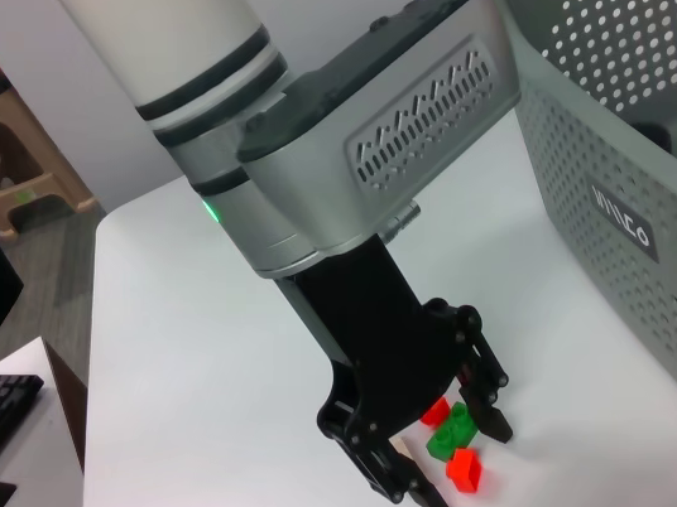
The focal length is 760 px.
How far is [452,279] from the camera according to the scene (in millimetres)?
496

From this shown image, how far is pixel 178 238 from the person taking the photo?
2.204 ft

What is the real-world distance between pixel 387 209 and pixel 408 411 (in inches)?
4.23

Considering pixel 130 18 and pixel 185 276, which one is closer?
pixel 130 18

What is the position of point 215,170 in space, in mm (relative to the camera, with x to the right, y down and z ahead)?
(-43, -29, 269)

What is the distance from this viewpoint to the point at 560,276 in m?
0.460

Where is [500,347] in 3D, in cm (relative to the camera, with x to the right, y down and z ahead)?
(9.3, 5.4, 43.8)

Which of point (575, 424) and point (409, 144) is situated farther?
point (575, 424)

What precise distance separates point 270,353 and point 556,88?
10.67 inches

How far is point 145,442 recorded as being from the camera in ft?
1.633

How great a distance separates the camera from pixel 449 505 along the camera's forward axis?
14.87 inches

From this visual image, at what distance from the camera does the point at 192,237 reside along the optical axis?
66.4 centimetres

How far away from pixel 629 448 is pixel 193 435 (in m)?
0.260

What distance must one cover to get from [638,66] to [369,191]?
0.322m

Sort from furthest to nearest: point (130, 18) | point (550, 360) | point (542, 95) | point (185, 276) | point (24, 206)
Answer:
1. point (24, 206)
2. point (185, 276)
3. point (550, 360)
4. point (542, 95)
5. point (130, 18)

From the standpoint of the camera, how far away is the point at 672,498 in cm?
33.7

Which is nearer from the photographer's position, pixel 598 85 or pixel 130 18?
pixel 130 18

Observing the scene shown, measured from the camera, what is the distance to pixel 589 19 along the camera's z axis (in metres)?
0.468

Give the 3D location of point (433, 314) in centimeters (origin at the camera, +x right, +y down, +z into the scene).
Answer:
(4.1, 2.6, 32.4)

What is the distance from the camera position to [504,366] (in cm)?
42.6

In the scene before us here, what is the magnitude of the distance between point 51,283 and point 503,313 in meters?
1.971

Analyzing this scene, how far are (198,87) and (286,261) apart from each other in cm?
6.7

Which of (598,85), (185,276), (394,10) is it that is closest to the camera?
(598,85)
